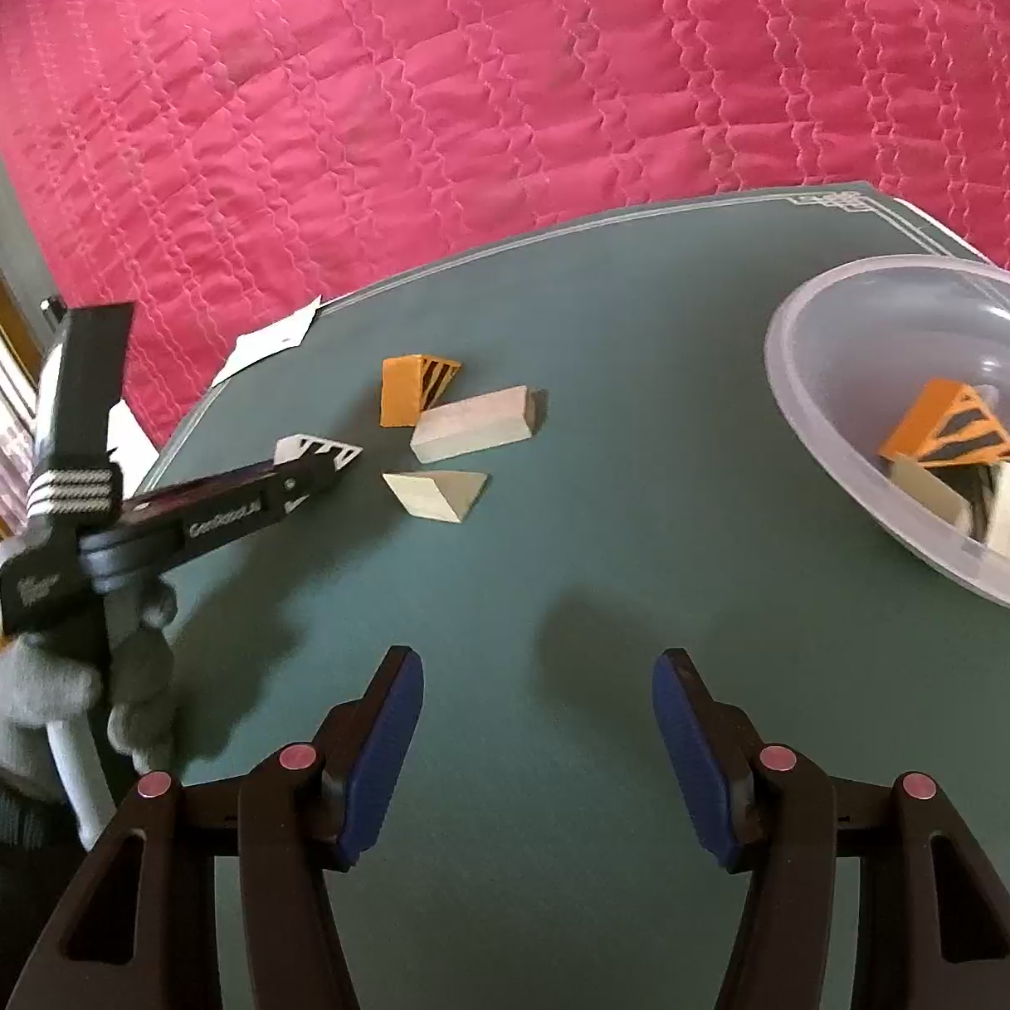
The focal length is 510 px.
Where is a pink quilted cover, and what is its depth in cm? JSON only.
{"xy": [226, 143], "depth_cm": 41.2}
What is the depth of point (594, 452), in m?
0.222
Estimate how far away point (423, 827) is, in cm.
13.5
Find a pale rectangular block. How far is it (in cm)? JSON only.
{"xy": [489, 420], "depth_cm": 23.8}
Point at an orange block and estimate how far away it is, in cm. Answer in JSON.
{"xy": [949, 427], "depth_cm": 13.2}
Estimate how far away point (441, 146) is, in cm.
43.3
